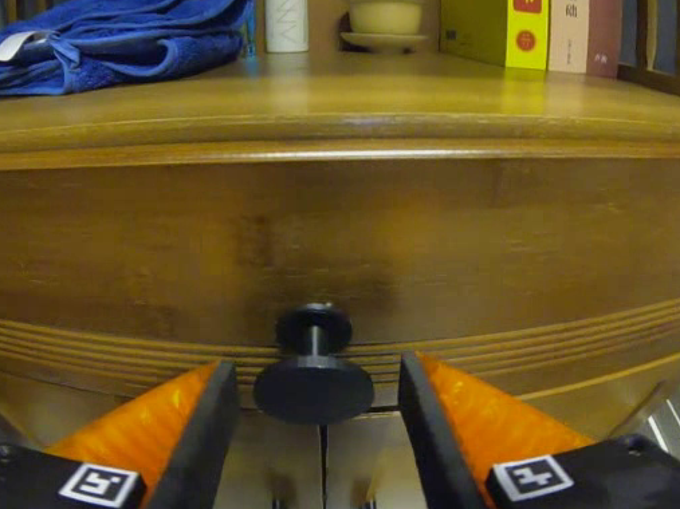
Operator: How far away does the surface at (337, 257) sit from the point where this was shot? No need to be exact.
Robot: Around 0.15 m.
Operator: checking depth order, the surface at (188, 193) or the surface at (526, 362) nearer the camera?
Robot: The surface at (188, 193).
Operator: hey which is further back, the surface at (382, 261) or the surface at (134, 62)
Robot: The surface at (134, 62).
Operator: The surface at (605, 273) is how far from the camera? No need to be exact.
Robot: Around 0.16 m.
Operator: Could you estimate how far the surface at (573, 64) is from the camera? No need to be exact.
Robot: Around 0.30 m.
